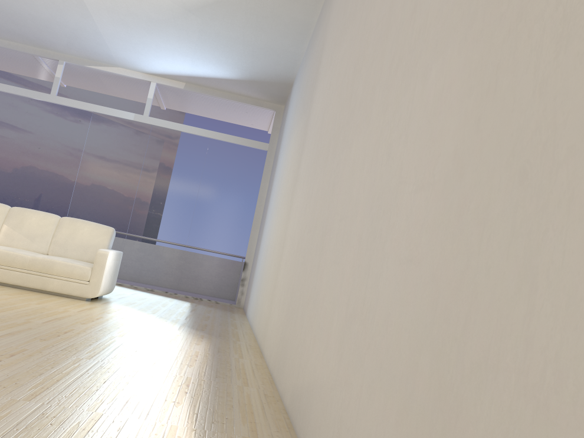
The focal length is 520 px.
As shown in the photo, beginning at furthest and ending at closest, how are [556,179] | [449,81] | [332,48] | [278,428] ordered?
[332,48] → [278,428] → [449,81] → [556,179]

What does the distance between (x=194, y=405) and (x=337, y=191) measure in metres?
1.19

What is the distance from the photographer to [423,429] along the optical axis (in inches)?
40.8

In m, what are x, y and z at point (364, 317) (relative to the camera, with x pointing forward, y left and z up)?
(1.61, -0.22, -0.30)

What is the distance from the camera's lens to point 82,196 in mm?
8660

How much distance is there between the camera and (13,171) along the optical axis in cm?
1294

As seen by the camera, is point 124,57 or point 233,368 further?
point 124,57

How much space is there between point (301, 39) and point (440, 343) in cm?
603

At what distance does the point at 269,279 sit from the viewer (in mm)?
5099

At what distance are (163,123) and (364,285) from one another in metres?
7.84

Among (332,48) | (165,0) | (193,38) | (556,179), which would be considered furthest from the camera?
(193,38)

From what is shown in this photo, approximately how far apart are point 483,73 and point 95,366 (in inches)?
96.7

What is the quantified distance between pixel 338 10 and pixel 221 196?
208 inches

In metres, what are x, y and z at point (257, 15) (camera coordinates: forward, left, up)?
(6.12, 0.40, 2.39)

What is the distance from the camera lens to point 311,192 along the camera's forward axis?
133 inches

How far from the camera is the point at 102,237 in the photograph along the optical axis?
6.19 meters

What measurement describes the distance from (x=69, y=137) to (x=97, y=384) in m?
12.8

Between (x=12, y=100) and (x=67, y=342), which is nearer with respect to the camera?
(x=67, y=342)

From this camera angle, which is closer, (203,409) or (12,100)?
(203,409)

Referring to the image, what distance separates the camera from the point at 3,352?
2688 millimetres

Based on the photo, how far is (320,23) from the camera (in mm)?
5446

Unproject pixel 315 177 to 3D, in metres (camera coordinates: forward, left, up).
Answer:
(3.33, -0.15, 0.26)

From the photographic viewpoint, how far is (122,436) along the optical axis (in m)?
1.83
